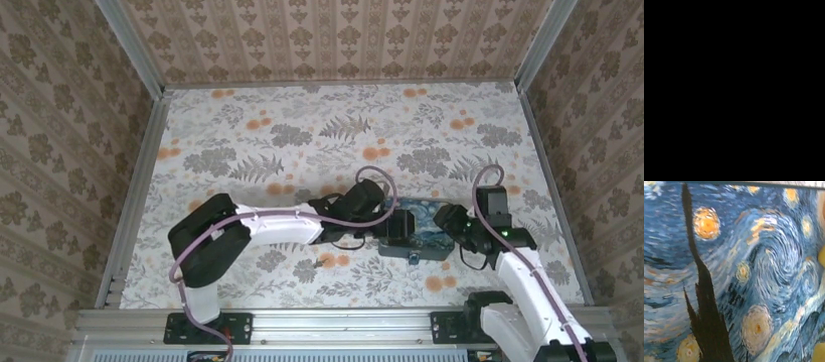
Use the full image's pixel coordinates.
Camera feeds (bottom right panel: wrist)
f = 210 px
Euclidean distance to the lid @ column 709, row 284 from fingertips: 34 millimetres
